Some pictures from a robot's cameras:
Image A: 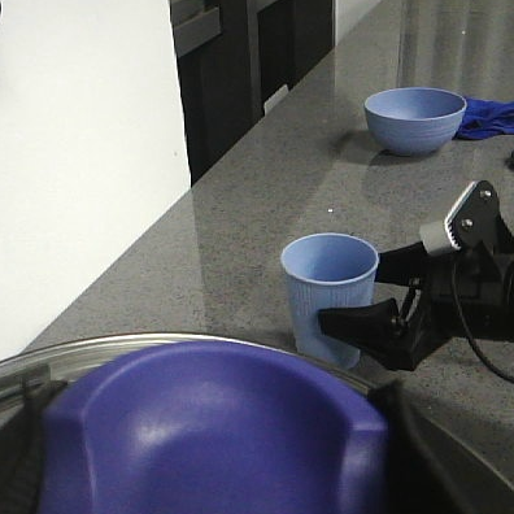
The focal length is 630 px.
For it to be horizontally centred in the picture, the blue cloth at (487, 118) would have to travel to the left.
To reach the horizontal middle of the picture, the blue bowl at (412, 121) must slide left.
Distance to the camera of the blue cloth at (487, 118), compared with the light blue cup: farther.
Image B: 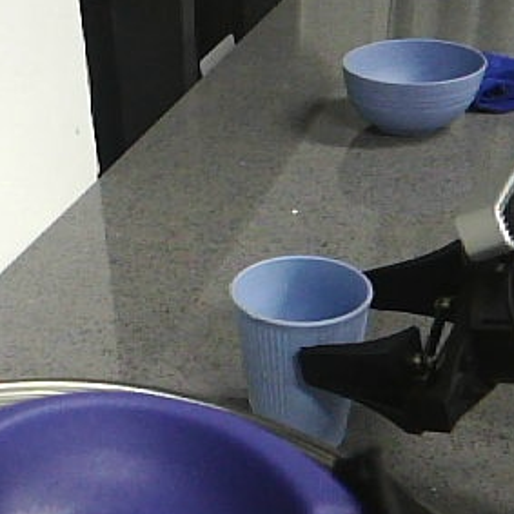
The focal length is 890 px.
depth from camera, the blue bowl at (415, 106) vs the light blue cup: farther
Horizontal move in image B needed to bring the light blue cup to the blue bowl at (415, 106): right.
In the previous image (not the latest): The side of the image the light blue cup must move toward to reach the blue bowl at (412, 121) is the right.
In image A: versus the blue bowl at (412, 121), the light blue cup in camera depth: closer
